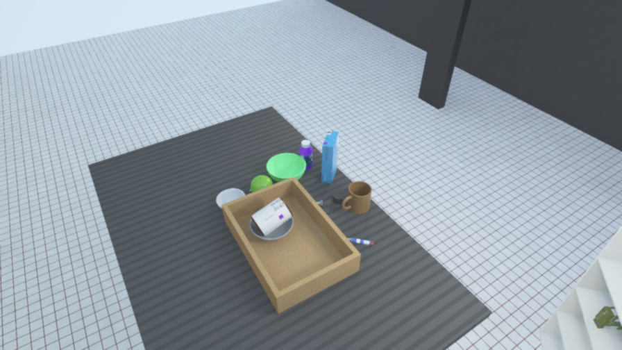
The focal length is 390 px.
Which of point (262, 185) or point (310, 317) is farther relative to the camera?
point (262, 185)

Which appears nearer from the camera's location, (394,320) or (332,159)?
(394,320)

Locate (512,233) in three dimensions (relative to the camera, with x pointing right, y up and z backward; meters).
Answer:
(1.213, -0.353, -2.323)

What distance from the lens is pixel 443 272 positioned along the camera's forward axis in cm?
110.5

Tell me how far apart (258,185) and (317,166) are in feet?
0.892

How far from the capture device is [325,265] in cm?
112.1

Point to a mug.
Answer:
[358, 201]

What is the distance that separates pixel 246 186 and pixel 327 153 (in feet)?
1.043

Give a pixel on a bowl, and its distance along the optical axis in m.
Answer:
(286, 167), 1.445 m

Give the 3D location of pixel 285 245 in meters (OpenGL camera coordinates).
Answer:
(-0.077, -0.215, -1.178)

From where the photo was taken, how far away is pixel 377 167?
9.166ft

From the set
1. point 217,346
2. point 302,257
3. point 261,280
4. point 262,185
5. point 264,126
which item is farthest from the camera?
point 264,126

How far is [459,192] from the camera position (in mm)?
2598

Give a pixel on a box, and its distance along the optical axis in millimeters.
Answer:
(330, 156), 1311 millimeters

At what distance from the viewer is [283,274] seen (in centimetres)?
109.9

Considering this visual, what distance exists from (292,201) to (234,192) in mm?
204

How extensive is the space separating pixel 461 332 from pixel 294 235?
531 mm

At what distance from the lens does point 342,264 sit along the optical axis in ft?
3.417

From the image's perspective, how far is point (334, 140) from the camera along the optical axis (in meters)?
1.309

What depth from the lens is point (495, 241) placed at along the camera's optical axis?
7.480 feet

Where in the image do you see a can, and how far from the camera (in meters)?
(271, 216), 1.158 meters
